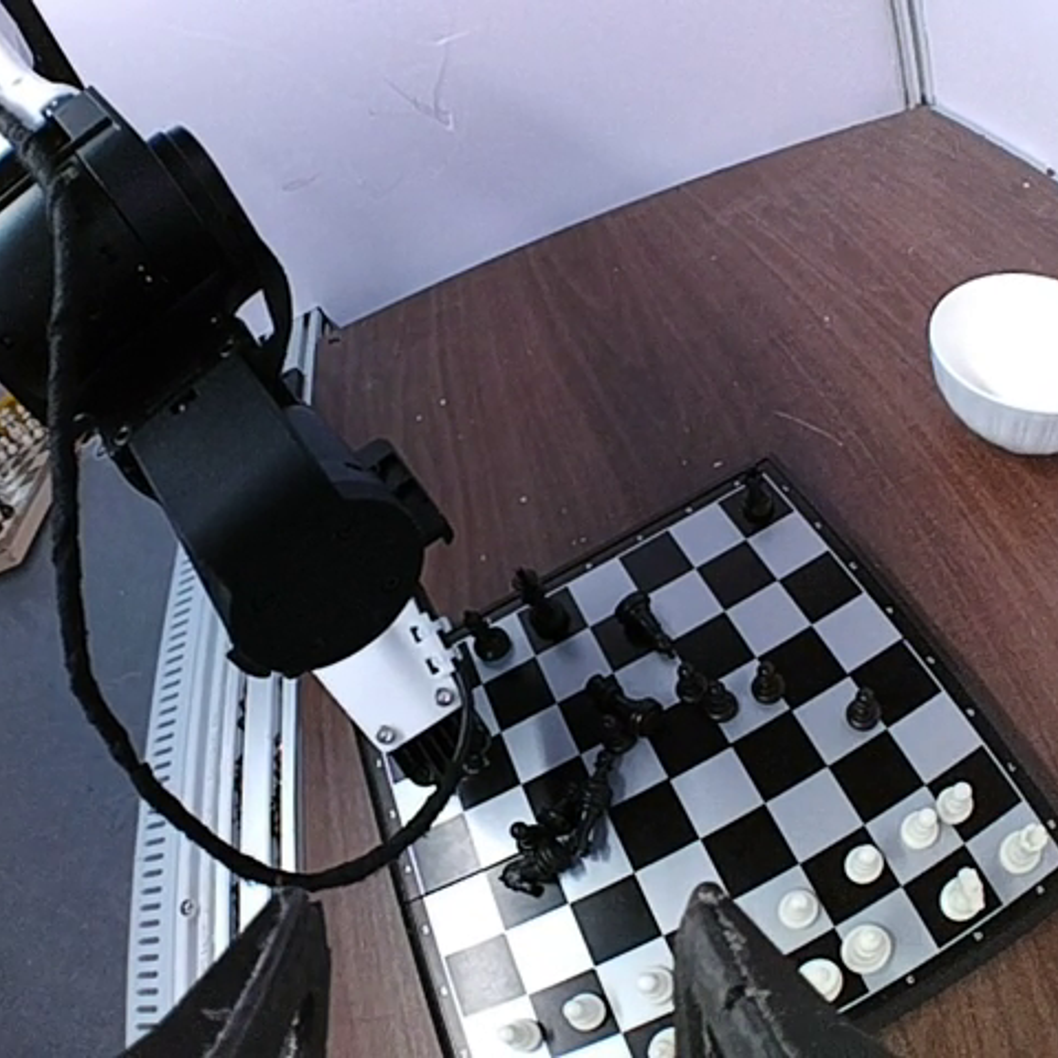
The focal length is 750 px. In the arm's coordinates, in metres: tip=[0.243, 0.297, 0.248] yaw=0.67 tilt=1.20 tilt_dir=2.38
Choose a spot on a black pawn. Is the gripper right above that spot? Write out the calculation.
Black pawn: at (862, 715)
Spot straight below the gripper: (695, 1026)
Gap right in the picture ≈ 0.093 m
Gap up in the picture ≈ 0.114 m
Picture right, in the arm's axes = (cos(yaw), sin(yaw)) = (cos(0.67), sin(0.67)) = (0.784, 0.621)
Picture up, in the arm's axes = (-sin(yaw), cos(yaw)) = (-0.621, 0.784)
Move = gap right * picture right + gap up * picture up = 0.093 * (0.784, 0.621) + 0.114 * (-0.621, 0.784) = (0.002, 0.147) m
New position = tip + move = (0.243, 0.297) + (0.002, 0.147) = (0.245, 0.444) m
Distance to move = sqrt(0.002^2 + 0.147^2) = 0.147 m
Lined up (within 0.02 m)? 0.147 >= 0.02, so no
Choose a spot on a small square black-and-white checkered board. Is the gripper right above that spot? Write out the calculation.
Small square black-and-white checkered board: at (754, 803)
Spot straight below the gripper: (695, 1026)
Gap right in the picture ≈ 0.039 m
Gap up in the picture ≈ 0.089 m
Picture right, in the arm's axes = (cos(yaw), sin(yaw)) = (cos(0.67), sin(0.67)) = (0.784, 0.621)
Picture up, in the arm's axes = (-sin(yaw), cos(yaw)) = (-0.621, 0.784)
Move = gap right * picture right + gap up * picture up = 0.039 * (0.784, 0.621) + 0.089 * (-0.621, 0.784) = (-0.025, 0.094) m
New position = tip + move = (0.243, 0.297) + (-0.025, 0.094) = (0.218, 0.391) m
Distance to move = sqrt((-0.025)^2 + 0.094^2) = 0.097 m
Lined up (within 0.02 m)? 0.097 >= 0.02, so no
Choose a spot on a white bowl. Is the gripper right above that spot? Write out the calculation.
White bowl: at (1030, 351)
Spot straight below the gripper: (695, 1026)
Gap right in the picture ≈ 0.271 m
Gap up in the picture ≈ 0.294 m
Picture right, in the arm's axes = (cos(yaw), sin(yaw)) = (cos(0.67), sin(0.67)) = (0.784, 0.621)
Picture up, in the arm's axes = (-sin(yaw), cos(yaw)) = (-0.621, 0.784)
Move = gap right * picture right + gap up * picture up = 0.271 * (0.784, 0.621) + 0.294 * (-0.621, 0.784) = (0.030, 0.399) m
New position = tip + move = (0.243, 0.297) + (0.030, 0.399) = (0.273, 0.696) m
Distance to move = sqrt(0.030^2 + 0.399^2) = 0.400 m
Lined up (within 0.02 m)? 0.400 >= 0.02, so no
